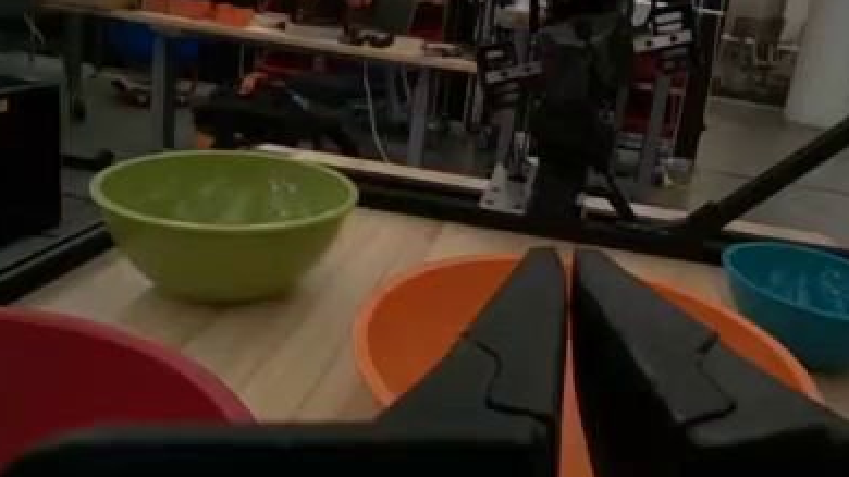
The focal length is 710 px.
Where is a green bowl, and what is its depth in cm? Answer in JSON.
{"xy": [210, 242], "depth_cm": 47.0}
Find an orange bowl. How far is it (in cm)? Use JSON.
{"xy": [421, 310], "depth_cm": 41.1}
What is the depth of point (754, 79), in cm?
492.2
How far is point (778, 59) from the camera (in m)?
4.894
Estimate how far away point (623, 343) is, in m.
0.077
